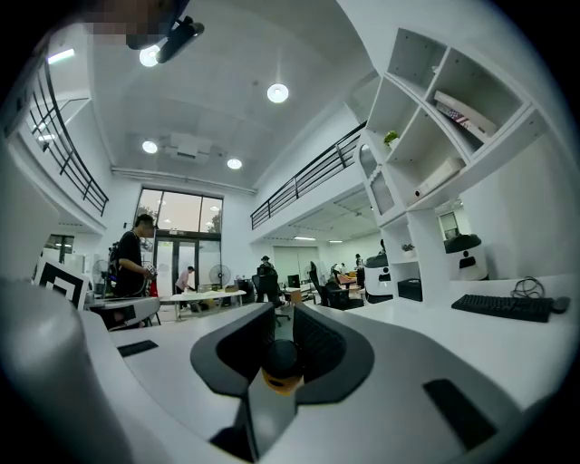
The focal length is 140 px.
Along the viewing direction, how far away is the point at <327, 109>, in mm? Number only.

3061

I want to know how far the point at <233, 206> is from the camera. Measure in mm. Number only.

5714

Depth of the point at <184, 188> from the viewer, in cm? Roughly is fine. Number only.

444

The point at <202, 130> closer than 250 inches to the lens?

Yes

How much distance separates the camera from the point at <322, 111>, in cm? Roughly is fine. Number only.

314

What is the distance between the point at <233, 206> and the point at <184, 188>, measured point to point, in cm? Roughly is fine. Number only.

212

